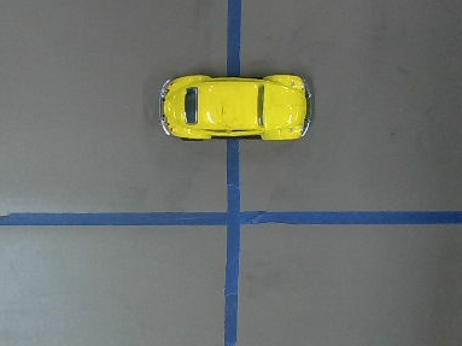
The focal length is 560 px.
Estimate the distance from the camera to the yellow beetle car. A rough figure will do.
Answer:
40 centimetres.
Tell me the width of the yellow beetle car in the real world. A rough figure will do.
Answer:
4 centimetres.
I need the length of the yellow beetle car. A rough figure will do.
Answer:
11 centimetres.
